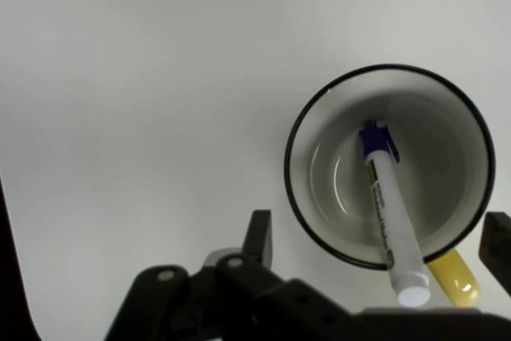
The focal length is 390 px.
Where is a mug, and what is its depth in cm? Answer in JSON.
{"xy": [436, 161], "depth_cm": 22.2}
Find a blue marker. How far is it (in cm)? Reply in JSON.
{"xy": [396, 214], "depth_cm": 17.9}
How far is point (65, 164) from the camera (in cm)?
32.3
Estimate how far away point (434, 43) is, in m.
0.26
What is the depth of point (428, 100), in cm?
19.6
